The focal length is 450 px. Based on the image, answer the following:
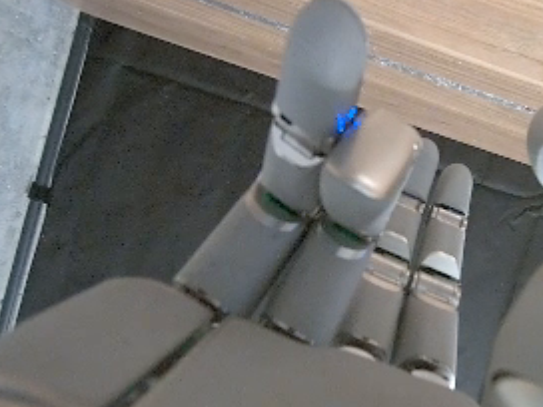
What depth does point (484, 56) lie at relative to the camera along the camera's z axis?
1.135 feet

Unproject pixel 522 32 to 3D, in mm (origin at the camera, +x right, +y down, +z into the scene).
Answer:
(172, -111, 284)

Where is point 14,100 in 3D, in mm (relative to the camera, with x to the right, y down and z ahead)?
(-341, -129, 767)

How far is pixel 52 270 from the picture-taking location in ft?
2.742

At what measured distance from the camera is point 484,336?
655 mm

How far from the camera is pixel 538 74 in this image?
1.086 feet

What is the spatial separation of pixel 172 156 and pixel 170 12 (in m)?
0.234

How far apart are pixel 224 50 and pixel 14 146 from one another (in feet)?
1.119

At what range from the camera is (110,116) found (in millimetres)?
811

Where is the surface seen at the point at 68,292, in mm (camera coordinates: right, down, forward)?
(-308, 137, 827)

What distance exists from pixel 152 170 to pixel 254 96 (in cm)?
19.5

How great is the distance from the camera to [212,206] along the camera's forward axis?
760 millimetres

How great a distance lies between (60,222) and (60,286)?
0.095 m

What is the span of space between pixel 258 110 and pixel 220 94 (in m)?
0.063

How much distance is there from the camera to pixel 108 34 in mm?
814

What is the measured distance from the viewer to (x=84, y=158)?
823 mm

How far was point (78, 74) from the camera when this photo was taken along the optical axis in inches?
32.62
